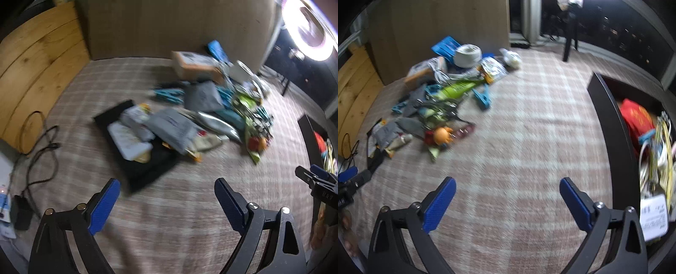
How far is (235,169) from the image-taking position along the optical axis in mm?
173

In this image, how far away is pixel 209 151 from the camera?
184 millimetres

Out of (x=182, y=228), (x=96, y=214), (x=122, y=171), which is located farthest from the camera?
(x=122, y=171)

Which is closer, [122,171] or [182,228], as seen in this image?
[182,228]

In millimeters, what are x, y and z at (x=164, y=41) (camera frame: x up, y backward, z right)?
(272, -275, -6)

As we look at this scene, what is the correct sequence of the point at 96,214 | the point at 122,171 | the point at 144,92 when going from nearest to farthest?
1. the point at 96,214
2. the point at 122,171
3. the point at 144,92

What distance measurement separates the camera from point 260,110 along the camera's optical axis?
23.9cm

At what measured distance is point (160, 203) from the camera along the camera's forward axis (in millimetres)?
147

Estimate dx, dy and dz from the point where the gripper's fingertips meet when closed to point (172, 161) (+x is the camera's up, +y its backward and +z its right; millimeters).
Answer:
(9, -39, 8)

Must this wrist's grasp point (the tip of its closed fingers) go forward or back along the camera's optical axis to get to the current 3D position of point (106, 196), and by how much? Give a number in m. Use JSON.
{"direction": "back", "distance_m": 0.050}

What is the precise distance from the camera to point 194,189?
0.157m

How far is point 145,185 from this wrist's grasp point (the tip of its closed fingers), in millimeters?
41

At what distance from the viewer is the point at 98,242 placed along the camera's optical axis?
11.3 cm

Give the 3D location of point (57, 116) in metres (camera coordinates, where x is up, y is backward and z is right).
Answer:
(0.055, -0.200, -0.232)

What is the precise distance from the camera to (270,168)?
0.175m

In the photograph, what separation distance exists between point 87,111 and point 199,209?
0.803 ft

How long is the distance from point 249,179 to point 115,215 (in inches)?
7.79

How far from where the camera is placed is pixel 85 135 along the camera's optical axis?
0.603 ft

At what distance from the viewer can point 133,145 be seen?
0.559 ft

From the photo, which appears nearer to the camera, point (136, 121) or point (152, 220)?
point (152, 220)

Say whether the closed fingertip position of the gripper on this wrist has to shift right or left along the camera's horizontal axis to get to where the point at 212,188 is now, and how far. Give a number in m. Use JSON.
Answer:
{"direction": "right", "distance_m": 0.063}

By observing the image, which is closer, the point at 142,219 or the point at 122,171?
the point at 142,219

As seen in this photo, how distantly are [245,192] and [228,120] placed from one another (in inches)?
5.16

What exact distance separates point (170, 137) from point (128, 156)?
60 millimetres

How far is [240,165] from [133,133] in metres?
0.168

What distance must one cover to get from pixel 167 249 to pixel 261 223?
12.4 cm

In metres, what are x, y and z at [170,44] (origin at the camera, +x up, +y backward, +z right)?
(0.266, -0.282, 0.012)
